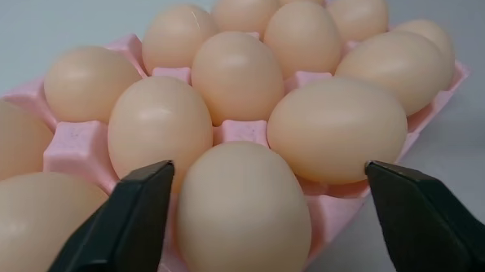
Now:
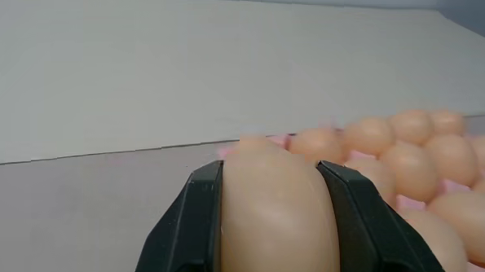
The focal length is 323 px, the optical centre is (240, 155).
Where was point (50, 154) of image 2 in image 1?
out of view
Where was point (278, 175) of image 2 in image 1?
moved
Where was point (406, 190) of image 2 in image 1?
[233, 109]
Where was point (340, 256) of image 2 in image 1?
on the gripper
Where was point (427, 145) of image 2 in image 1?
[268, 27]
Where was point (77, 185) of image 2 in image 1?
out of view
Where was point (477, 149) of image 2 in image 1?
[338, 15]
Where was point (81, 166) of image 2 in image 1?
out of view
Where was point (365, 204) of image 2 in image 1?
on the gripper
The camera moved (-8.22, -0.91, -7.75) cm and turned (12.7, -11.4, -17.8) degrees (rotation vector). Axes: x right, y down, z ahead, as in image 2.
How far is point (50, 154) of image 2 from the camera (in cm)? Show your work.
Match in image 1: out of view, so can't triangulate
Estimated depth ≈ 23.2 cm
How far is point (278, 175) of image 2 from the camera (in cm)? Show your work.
Match in image 1: it moved, so can't triangulate
Estimated depth ≈ 8.9 cm
